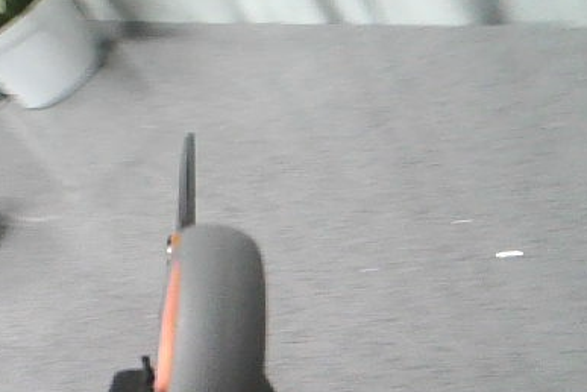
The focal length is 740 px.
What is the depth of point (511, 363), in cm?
40.9
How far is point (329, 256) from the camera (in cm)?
54.8
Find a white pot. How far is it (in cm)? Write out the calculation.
Pixel: (43, 53)
Edge pixels: (13, 19), (67, 95)
Apparent size = √((67 − 13)² + (95 − 19)²) = 93 px
True size ≈ 13.0 cm
Depth = focal length × true size ÷ apparent size = 740 × 13.0 ÷ 93 = 103.4 cm
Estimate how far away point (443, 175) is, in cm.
54.4
